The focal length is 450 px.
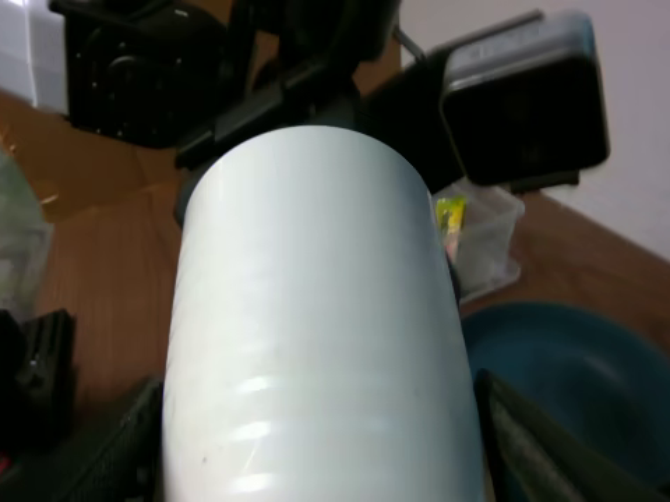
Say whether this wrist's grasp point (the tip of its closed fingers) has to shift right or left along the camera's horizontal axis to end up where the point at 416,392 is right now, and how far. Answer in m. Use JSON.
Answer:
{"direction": "right", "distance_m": 0.019}

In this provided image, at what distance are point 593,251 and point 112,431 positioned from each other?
0.66 m

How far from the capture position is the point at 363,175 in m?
0.10

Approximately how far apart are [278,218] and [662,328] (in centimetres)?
54.8

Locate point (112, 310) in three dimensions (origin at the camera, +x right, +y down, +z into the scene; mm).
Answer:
(-327, 87, 647)

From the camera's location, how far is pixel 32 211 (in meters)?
0.91

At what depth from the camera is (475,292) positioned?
0.57 metres

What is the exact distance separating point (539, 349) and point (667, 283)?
20.8 centimetres

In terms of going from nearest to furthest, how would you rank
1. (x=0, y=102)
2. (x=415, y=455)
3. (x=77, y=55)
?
1. (x=415, y=455)
2. (x=77, y=55)
3. (x=0, y=102)

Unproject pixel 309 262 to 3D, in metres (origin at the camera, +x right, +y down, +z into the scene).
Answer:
(-0.005, 0.002, 0.085)

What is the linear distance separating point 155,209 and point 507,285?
0.67 meters

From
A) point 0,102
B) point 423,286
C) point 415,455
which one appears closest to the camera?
point 415,455

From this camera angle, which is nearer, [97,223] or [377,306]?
[377,306]

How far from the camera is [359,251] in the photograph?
0.09 metres

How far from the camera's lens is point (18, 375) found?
523 mm

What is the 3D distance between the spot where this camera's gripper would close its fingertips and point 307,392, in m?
0.03

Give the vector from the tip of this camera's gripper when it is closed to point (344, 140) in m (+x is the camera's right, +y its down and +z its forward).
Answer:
(0.007, -0.060, 0.010)

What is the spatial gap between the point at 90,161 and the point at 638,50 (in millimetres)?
917

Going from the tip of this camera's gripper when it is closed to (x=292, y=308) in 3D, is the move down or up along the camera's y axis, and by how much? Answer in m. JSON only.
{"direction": "up", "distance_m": 0.024}

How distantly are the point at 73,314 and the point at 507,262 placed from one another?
62.0 cm

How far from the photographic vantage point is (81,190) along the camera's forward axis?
911mm

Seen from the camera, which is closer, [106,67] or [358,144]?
[358,144]

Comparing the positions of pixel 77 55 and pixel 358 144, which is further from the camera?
pixel 77 55

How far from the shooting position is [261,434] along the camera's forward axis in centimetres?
6.9

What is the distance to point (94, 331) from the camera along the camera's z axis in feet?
2.01

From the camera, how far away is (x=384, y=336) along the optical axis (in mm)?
80

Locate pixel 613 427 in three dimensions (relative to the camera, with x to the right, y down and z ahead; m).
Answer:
(0.241, 0.153, 0.404)
